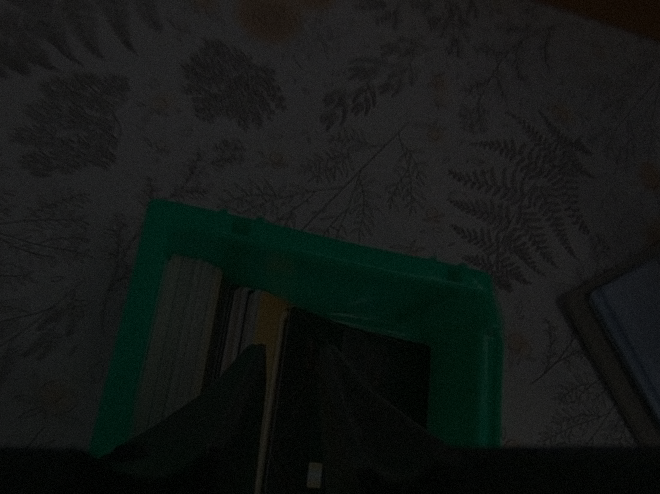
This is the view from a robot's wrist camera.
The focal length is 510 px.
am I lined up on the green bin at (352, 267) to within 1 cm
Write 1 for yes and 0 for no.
0
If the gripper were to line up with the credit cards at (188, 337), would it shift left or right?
Looks like left.
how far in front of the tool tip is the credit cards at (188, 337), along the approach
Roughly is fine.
Around 3 cm to go.
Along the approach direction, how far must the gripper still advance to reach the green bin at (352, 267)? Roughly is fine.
Around 6 cm forward.
